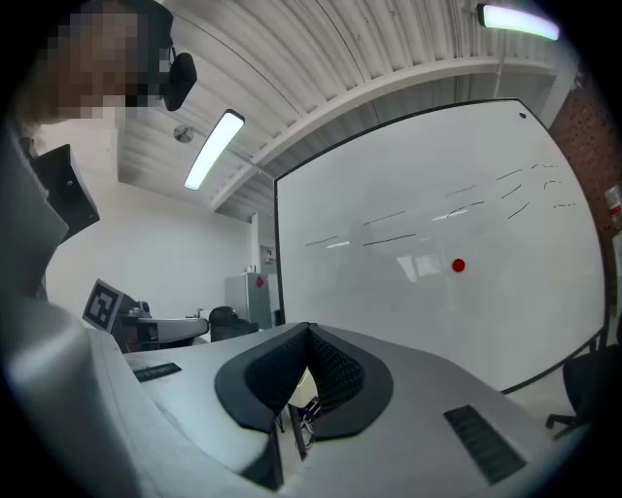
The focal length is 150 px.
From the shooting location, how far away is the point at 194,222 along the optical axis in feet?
7.74

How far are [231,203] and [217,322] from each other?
2.55 metres

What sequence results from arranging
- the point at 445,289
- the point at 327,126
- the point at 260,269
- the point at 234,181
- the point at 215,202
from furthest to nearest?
the point at 260,269
the point at 215,202
the point at 234,181
the point at 327,126
the point at 445,289

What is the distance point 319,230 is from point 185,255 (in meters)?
2.76

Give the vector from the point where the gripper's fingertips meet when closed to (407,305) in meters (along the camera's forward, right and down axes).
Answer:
(0.223, 0.261, 0.100)

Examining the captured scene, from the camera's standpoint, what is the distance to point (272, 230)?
11.844 feet

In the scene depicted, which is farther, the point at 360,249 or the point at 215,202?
the point at 215,202

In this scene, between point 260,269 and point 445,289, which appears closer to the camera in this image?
point 445,289

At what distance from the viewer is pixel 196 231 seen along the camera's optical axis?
2.36 m

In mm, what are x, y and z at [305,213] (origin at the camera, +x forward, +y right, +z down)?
(562, -20, -133)

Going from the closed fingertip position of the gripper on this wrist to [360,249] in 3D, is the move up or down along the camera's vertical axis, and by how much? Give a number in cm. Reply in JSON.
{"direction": "up", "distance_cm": 4.7}

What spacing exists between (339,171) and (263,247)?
302.4 centimetres

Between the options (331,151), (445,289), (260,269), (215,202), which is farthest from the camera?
(260,269)

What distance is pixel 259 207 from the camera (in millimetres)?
3235

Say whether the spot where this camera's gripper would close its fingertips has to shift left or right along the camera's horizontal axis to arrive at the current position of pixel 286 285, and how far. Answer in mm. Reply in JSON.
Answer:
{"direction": "left", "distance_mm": 88}

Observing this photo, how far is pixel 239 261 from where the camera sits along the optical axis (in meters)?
2.96

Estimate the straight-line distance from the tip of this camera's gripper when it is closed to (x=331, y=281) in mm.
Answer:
363

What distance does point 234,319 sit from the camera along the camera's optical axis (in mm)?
1126

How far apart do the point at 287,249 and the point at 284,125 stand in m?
1.81

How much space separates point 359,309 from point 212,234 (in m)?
3.08

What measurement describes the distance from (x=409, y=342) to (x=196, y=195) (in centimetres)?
342.3

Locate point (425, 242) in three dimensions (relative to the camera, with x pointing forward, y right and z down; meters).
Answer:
(0.334, 0.305, -0.013)

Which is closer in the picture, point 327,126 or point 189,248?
point 327,126

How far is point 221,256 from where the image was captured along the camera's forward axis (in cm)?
265.9

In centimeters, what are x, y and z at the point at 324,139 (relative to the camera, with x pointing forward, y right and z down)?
(177.9, 18.7, -151.2)

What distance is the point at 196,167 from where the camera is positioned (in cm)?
134.6

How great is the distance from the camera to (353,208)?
46.1 centimetres
